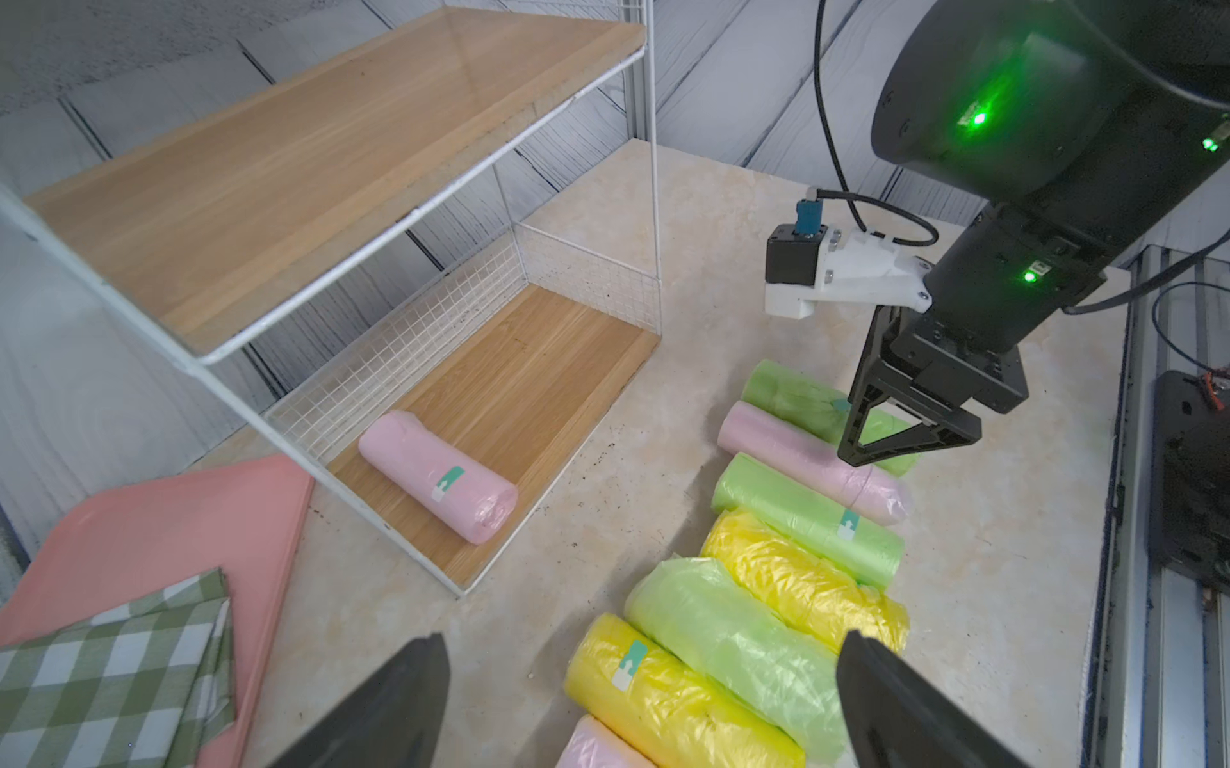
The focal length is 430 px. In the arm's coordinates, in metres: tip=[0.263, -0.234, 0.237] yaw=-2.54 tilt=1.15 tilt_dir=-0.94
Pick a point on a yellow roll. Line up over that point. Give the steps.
Yellow roll: at (665, 692)
Where the gripper would land: (653, 726)
Offset right in the picture ≈ 0.007 m
Offset up in the picture ≈ 0.016 m
Picture right, in the arm's axes = (cos(yaw), sin(yaw)) = (cos(-2.54), sin(-2.54)) = (-0.824, -0.566)
Picture up, in the arm's axes = (-sin(yaw), cos(yaw)) = (0.566, -0.824)
Move = offset right * picture right + offset up * picture up = 0.007 * (-0.824, -0.566) + 0.016 * (0.566, -0.824) = (0.003, -0.017) m
Target = tip + move = (0.263, -0.234) + (0.003, -0.017) = (0.266, -0.251) m
Distance to move = sqrt(0.003^2 + (-0.017)^2) = 0.017 m
Already lined up (within 0.02 m)? 0.017 < 0.02, so yes
